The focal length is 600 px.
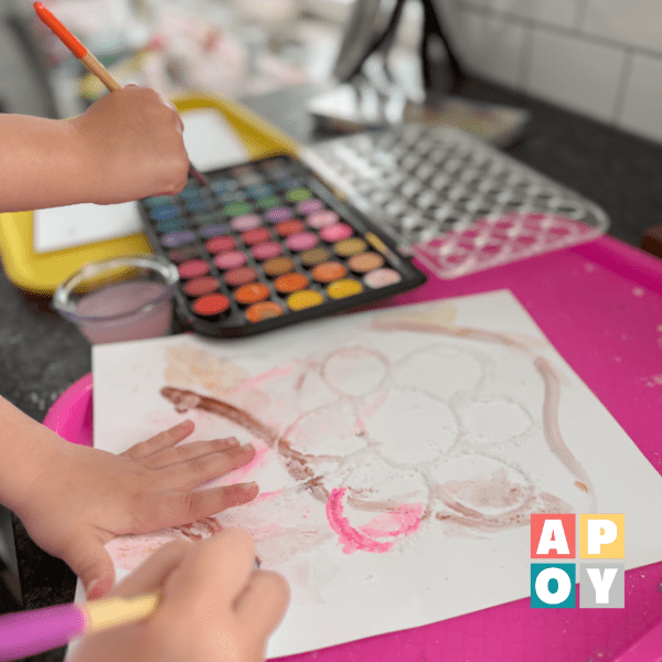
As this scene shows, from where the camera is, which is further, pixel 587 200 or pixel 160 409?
pixel 587 200

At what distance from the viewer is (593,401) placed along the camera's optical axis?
0.45 m

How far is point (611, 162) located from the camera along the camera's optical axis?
0.81 m

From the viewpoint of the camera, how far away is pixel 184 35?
145 cm

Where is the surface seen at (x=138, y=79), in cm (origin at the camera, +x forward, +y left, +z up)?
(120, 39, 50)

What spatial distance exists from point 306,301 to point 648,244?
0.36 m

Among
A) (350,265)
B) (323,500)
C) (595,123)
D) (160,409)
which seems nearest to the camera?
(323,500)

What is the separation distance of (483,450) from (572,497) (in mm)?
64

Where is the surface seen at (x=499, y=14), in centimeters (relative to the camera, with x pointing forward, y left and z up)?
(103, -29, 54)

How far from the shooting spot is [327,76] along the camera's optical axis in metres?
1.17

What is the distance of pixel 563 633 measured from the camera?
12.8 inches

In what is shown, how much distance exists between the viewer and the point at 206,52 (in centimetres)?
136

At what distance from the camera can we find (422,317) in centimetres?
55

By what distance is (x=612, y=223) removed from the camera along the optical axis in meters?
0.69

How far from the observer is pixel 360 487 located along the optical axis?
0.40 meters

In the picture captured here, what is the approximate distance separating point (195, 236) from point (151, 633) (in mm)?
445

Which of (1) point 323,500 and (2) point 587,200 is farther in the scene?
(2) point 587,200

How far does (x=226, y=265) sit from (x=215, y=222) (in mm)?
87

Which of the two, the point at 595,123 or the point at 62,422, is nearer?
the point at 62,422

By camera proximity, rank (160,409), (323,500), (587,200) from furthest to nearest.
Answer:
(587,200)
(160,409)
(323,500)

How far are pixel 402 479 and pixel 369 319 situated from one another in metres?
0.18

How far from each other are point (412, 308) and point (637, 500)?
254 millimetres

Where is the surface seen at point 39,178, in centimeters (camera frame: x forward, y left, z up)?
(38, 19, 10)
